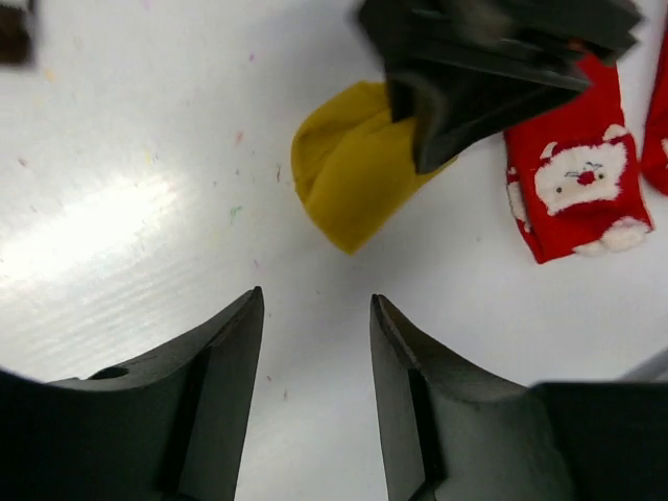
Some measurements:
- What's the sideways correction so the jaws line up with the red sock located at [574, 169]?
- Just about 0.149 meters right.
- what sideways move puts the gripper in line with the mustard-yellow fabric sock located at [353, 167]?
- Best guess: 0.014 meters right.
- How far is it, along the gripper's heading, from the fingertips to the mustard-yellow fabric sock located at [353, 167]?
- 0.067 meters forward.
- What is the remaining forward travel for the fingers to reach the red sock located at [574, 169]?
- Looks like 0.114 meters.
